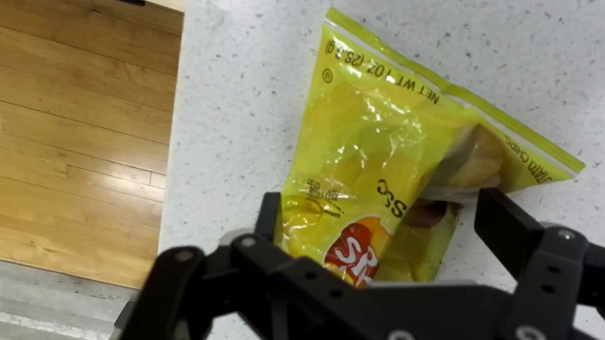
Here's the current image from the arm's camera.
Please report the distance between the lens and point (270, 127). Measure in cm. 19.0 cm
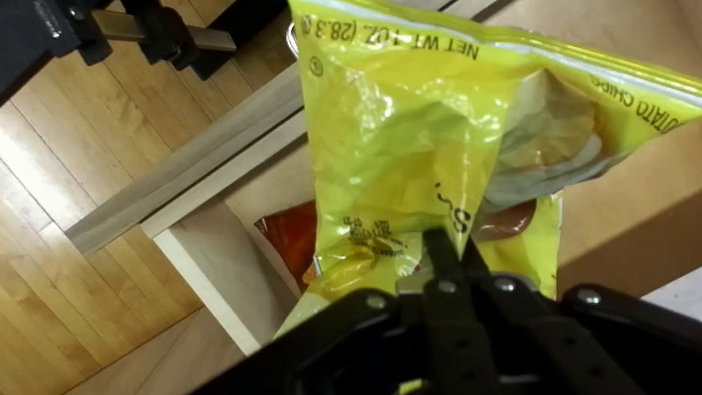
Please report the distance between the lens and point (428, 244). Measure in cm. 15.7 cm
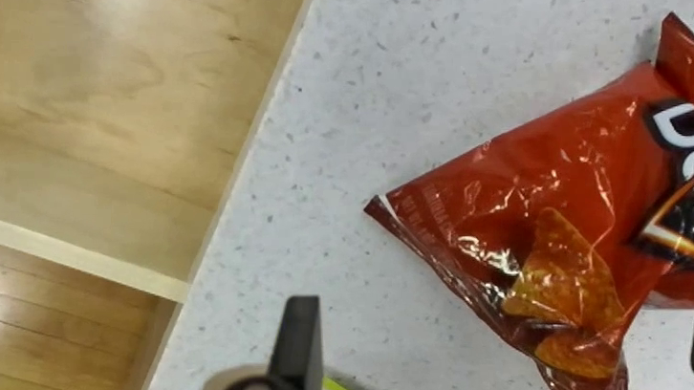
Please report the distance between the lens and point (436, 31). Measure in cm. 24.6 cm
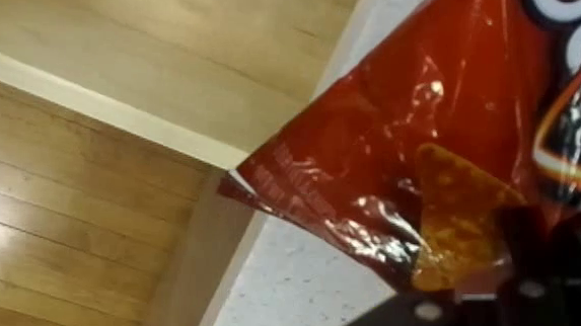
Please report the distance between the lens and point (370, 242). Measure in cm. 17.0 cm
